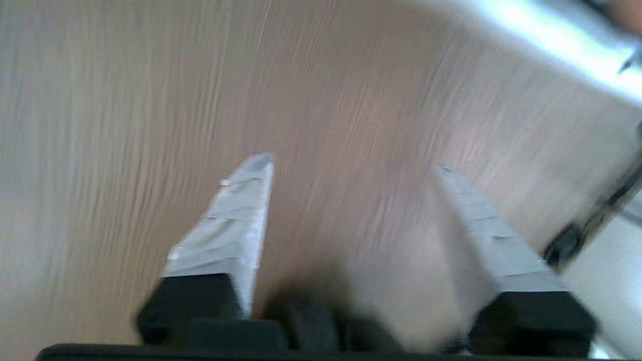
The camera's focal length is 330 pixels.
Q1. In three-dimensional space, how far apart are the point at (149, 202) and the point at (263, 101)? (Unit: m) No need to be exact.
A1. About 0.15 meters

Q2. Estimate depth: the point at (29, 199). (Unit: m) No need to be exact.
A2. About 0.26 meters

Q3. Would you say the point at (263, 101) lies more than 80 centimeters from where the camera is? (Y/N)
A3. N

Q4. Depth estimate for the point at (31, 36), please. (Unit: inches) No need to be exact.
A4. About 9 inches

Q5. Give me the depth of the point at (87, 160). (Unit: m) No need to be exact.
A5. About 0.27 meters

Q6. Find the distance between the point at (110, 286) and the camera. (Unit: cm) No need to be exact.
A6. About 34 centimeters

